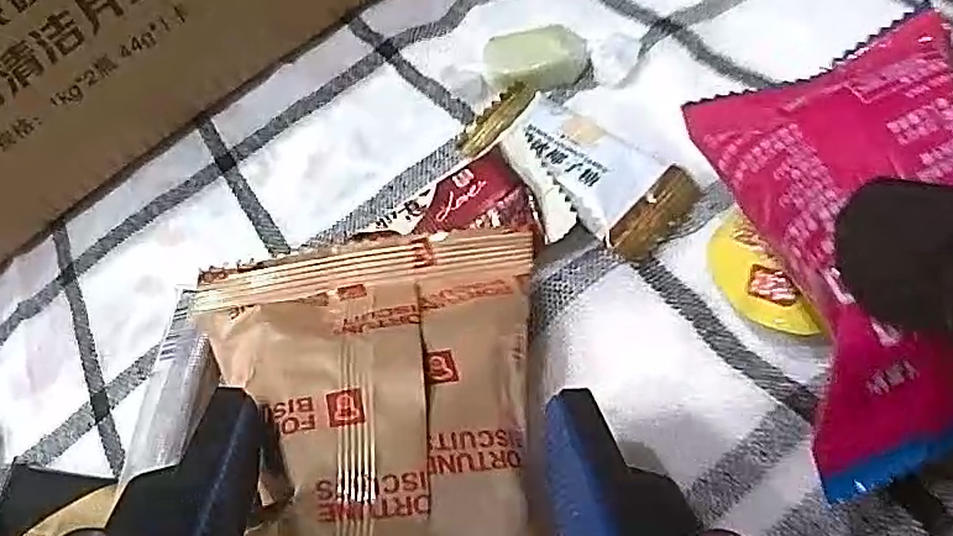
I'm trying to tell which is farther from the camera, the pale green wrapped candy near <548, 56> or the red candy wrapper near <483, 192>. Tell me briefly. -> The pale green wrapped candy sits farther back.
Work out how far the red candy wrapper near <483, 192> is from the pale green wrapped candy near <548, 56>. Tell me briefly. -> I'd say 0.054 meters.
